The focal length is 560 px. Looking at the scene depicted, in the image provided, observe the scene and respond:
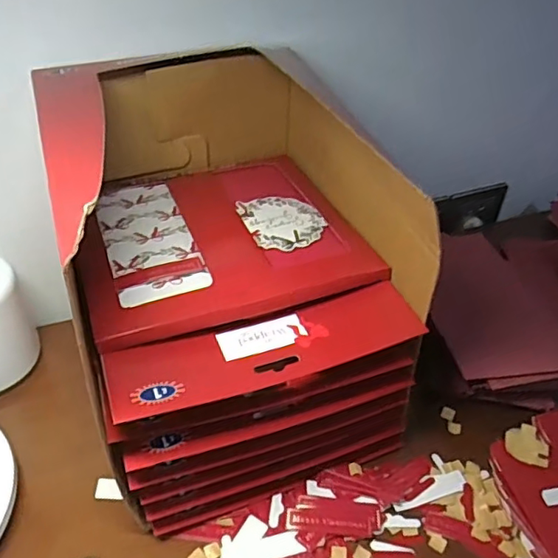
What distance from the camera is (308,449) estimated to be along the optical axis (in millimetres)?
398

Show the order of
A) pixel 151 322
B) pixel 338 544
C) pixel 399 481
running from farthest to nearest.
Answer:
pixel 399 481
pixel 338 544
pixel 151 322

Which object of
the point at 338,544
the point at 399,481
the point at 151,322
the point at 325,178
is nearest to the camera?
the point at 151,322

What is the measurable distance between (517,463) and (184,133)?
1.196 ft

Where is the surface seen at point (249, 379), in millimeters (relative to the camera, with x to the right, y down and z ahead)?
(-17, 58, 321)

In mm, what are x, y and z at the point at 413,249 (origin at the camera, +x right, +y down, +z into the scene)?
(82, -18, 339)

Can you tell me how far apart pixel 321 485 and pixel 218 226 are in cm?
20.0

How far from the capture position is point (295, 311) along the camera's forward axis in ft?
1.196

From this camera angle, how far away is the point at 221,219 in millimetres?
406

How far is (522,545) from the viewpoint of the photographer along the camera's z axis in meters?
0.375

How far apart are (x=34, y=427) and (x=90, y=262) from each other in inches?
5.63

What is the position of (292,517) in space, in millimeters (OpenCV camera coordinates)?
(9, 163, 381)

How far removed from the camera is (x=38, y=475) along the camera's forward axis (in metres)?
0.392

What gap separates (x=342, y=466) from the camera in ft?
1.355

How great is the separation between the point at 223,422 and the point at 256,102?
28.9 cm

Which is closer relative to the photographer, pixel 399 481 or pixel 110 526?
pixel 110 526

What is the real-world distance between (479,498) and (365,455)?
85 millimetres

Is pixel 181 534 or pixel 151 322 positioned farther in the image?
pixel 181 534

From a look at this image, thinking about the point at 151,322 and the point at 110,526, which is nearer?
the point at 151,322

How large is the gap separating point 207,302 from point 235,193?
122mm

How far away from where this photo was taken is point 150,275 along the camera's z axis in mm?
363

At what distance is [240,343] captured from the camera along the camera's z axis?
34.6 cm

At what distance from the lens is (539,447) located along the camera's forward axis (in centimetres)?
40.9
